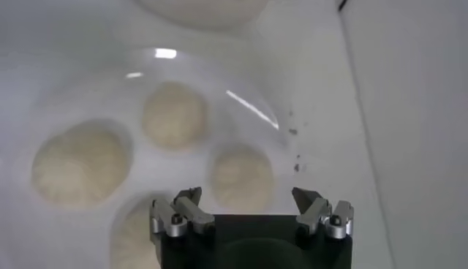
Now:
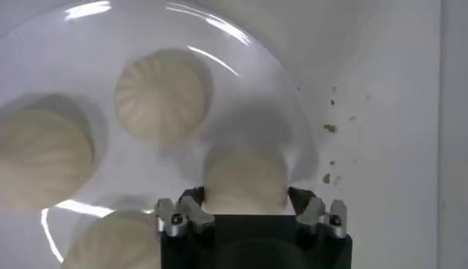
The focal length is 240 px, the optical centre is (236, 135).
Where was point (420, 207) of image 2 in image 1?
[364, 185]
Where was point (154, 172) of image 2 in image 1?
[169, 172]
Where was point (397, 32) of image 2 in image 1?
[326, 65]
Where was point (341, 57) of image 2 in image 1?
[293, 82]
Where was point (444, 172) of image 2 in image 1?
[375, 157]
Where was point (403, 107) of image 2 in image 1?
[339, 114]
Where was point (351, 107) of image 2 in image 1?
[304, 116]
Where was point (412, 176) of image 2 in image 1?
[354, 162]
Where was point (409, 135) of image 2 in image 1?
[347, 133]
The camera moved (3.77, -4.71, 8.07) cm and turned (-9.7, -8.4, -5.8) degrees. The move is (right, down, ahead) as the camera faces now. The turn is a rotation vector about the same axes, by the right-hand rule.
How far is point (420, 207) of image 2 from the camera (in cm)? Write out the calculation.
Match in image 1: (364, 185)
Lens distortion: small
Corrected for the turn = (364, 185) rotated by (9.7, 8.4, 5.8) degrees = (405, 162)
Shift in y = 162 - 207 = -45 px
Pixels from centre = 162 - 135 = 27 px
Depth = (focal length * move down - pixels from centre * move ahead) / shift = (240 * (-4.71) - 27 * 8.07) / (-45) = (-1130.4 - 217.89) / (-45) = -1348.29 / (-45) = 30.0 cm
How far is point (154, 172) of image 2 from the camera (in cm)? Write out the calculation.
Match in image 1: (169, 172)
Lens distortion: small
Corrected for the turn = (169, 172) rotated by (9.7, 8.4, 5.8) degrees = (205, 126)
Shift in x = 205 - 154 = 51 px
Pixels from centre = 205 - 236 = -31 px
Depth = (focal length * move right - pixels from centre * move ahead) / shift = (240 * 3.77 - (-31) * 8.07) / 51 = (904.8 - (-250.17)) / 51 = 1154.97 / 51 = 22.6 cm
